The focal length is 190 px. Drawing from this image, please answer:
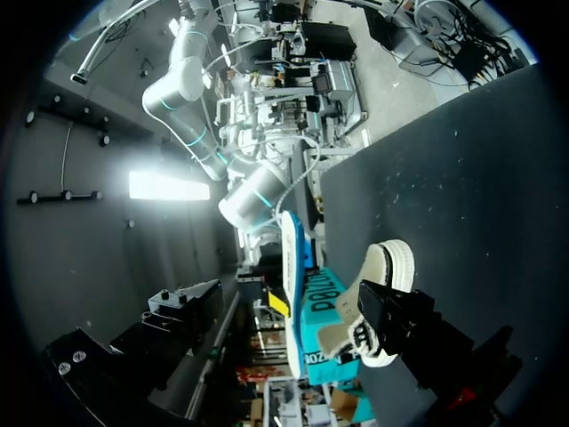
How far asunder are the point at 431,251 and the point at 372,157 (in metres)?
0.206

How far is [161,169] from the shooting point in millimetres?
2600

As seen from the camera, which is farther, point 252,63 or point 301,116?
point 301,116

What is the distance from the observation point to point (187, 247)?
3.633 metres

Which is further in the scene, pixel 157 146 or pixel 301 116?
pixel 301 116

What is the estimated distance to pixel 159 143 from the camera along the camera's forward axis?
2481mm

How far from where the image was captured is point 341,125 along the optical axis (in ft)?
6.805

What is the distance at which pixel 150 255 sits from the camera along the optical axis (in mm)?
2468

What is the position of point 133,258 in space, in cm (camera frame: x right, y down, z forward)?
(-233.6, 60.2, 205.3)

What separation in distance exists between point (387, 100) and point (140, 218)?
3.469 m

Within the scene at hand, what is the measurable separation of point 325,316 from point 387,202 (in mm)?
322

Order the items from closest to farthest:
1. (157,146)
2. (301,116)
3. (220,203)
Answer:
(220,203)
(157,146)
(301,116)

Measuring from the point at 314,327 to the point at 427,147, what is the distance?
0.441 meters

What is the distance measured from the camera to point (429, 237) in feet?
0.616

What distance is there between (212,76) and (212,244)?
456.9 cm

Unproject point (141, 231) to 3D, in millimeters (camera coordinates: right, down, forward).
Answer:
(-2341, 213, 2300)

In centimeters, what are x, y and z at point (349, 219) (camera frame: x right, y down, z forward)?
(16.3, 0.3, 49.1)

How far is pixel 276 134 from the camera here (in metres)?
3.940

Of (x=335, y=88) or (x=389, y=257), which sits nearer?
(x=389, y=257)

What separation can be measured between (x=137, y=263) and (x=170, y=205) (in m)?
1.380

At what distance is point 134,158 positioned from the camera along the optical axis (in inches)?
75.62

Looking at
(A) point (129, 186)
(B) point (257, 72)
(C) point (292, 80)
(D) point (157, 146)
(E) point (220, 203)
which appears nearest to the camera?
(E) point (220, 203)

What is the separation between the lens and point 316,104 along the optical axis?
2129 mm
